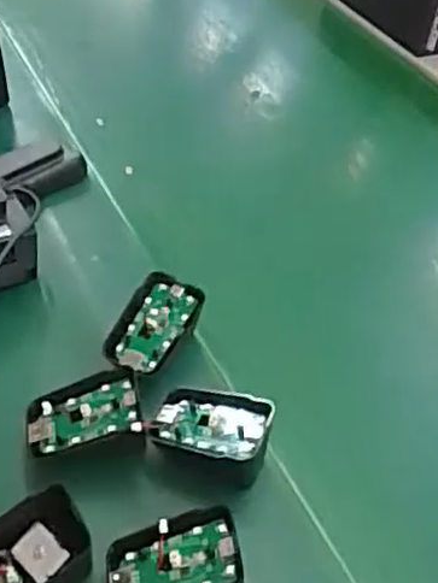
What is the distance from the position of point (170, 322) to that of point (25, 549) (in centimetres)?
16.2

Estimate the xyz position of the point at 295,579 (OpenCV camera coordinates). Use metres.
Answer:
(0.044, 0.167, 0.453)

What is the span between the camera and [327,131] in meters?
1.21

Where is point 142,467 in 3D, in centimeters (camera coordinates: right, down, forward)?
(-4.6, 10.7, 47.1)

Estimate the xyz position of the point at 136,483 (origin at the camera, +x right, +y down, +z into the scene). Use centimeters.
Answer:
(-5.0, 11.6, 46.9)

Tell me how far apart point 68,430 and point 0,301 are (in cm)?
14.3

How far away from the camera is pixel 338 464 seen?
25.24 inches

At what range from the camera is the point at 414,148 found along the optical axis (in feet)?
3.35

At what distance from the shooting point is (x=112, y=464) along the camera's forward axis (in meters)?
0.47

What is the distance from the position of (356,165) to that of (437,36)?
1.161 ft

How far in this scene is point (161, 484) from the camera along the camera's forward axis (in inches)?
18.47

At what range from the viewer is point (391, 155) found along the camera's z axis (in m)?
1.09

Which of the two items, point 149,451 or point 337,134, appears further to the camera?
point 337,134

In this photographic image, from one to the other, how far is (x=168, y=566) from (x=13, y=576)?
8.0cm

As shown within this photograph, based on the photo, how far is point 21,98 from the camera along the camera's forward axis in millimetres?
718

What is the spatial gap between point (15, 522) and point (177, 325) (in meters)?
0.16

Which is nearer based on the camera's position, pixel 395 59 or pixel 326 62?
pixel 395 59

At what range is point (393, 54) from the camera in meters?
0.94

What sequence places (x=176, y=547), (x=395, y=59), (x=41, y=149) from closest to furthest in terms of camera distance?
(x=176, y=547) → (x=41, y=149) → (x=395, y=59)

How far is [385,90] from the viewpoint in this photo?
3.244ft

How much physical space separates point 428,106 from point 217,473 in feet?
2.08

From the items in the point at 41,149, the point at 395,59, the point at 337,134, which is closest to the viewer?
the point at 41,149

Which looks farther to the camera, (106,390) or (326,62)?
(326,62)
